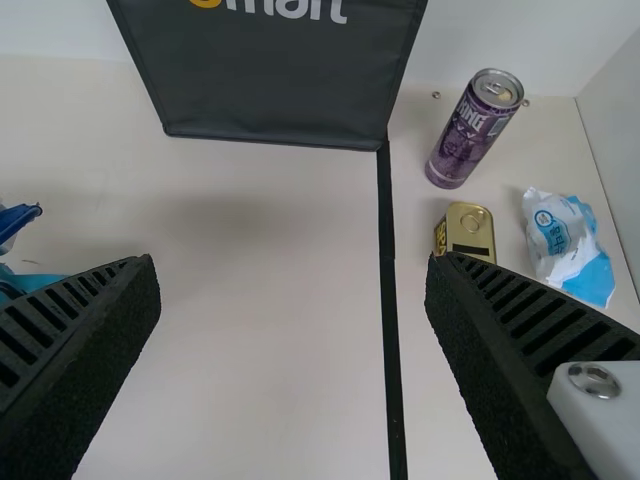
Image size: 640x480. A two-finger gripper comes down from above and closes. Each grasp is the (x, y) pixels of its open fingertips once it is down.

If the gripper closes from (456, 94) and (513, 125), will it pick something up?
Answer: Yes

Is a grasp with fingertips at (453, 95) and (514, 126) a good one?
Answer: Yes

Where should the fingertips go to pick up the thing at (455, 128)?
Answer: [[452, 92], [517, 126]]

